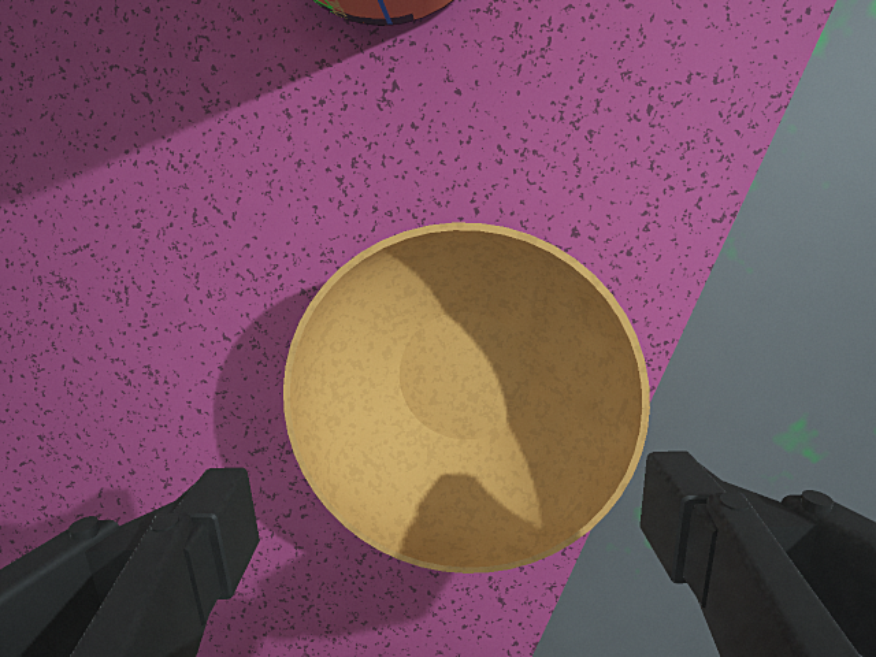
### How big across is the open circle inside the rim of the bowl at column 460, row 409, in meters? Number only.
0.10

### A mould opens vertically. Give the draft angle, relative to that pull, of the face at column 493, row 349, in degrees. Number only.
90

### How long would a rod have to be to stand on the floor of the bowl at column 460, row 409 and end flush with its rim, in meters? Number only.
0.03

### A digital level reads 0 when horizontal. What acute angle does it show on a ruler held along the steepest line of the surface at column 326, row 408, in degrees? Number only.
55

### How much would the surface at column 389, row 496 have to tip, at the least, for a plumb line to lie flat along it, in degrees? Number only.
36

